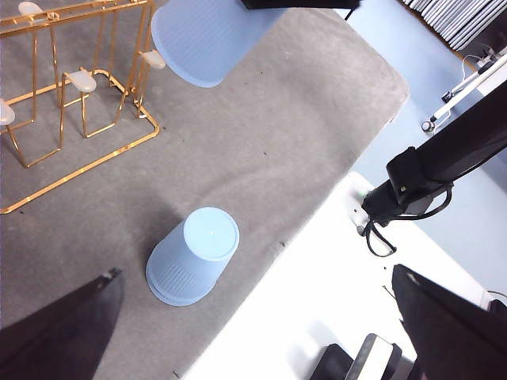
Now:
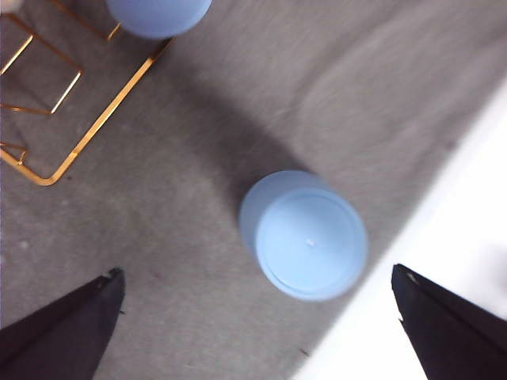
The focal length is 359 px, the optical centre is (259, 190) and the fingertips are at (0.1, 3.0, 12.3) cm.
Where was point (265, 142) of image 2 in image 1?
[174, 219]
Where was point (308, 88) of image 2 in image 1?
[206, 194]
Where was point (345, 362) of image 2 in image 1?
out of view
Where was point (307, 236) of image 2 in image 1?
[212, 231]
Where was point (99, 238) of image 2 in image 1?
[29, 260]
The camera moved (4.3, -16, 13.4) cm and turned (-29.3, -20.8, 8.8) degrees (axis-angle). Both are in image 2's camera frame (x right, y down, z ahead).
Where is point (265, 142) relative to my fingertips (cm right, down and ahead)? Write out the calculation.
Same point in image 1: (174, 219)
Lens distortion: small
Corrected for the turn = (174, 219) rotated by (29.3, 20.8, -8.8) degrees = (297, 28)
Shift in y = 28 - 142 = -114 px
Pixels from centre = 28 - 190 = -162 px
Depth = (focal length * move down - pixels from centre * move ahead) / shift = (359 * (-16) - (-162) * 13.4) / (-114) = (-5744 - (-2170.8)) / (-114) = -3573.2 / (-114) = 31.3 cm
Right of the camera = (x - centre x) * depth / focal length = (265 - 259) * 31.3 / 359 = 0.5 cm
Down from the camera = (y - centre y) * depth / focal length = (142 - 190) * 31.3 / 359 = -4.2 cm
Offset = (right, down, depth) - fingertips = (0.5, -4.2, 31.3) - (0.1, 3.0, 12.3) = (0.4, -7.2, 19.0) cm
Between the fingers? no
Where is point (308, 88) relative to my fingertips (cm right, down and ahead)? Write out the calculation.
Same point in image 1: (206, 194)
Lens distortion: small
Corrected for the turn = (206, 194) rotated by (29.3, 20.8, -8.8) degrees = (328, -10)
Shift in y = -10 - 88 = -98 px
Pixels from centre = -10 - 190 = -200 px
Depth = (focal length * move down - pixels from centre * move ahead) / shift = (359 * (-16) - (-200) * 13.4) / (-98) = (-5744 - (-2680)) / (-98) = -3064 / (-98) = 31.3 cm
Right of the camera = (x - centre x) * depth / focal length = (308 - 259) * 31.3 / 359 = 4.3 cm
Down from the camera = (y - centre y) * depth / focal length = (88 - 190) * 31.3 / 359 = -8.9 cm
Offset = (right, down, depth) - fingertips = (4.3, -8.9, 31.3) - (0.1, 3.0, 12.3) = (4.2, -11.9, 19.0) cm
Between the fingers? no
